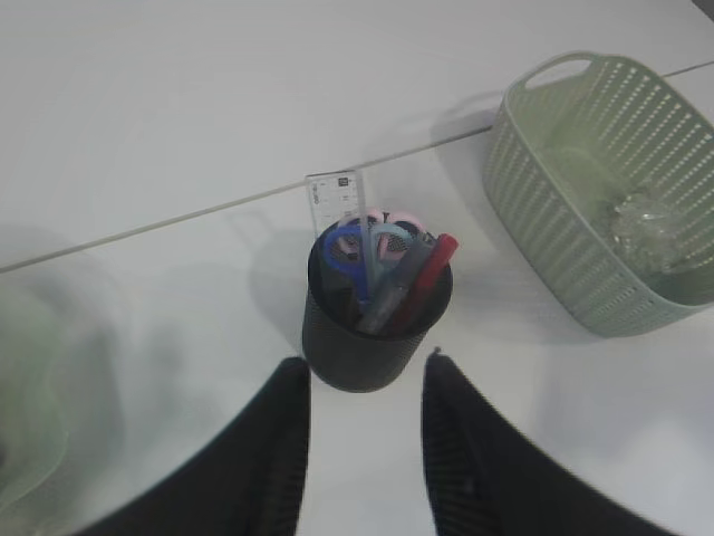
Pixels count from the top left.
Is the point at x=605, y=50 in front of the point at x=87, y=156, as seen from the camera?
(a) No (b) Yes
(a) No
Tell me how far it is between the point at x=376, y=514 and the point at x=87, y=156.
(a) 34 mm (b) 157 mm (c) 73 mm (d) 340 mm
(d) 340 mm
Tell me how far into the scene the point at x=59, y=398 sits, measured from the camera.
(a) 346 mm (b) 604 mm
(a) 346 mm
Estimate depth: the point at x=671, y=495.
(a) 369 mm (b) 184 mm
(a) 369 mm
I'm trying to figure out if the point at x=373, y=340 or the point at x=376, y=514 is closer to the camera. Which?
(a) the point at x=376, y=514 (b) the point at x=373, y=340
(b) the point at x=373, y=340
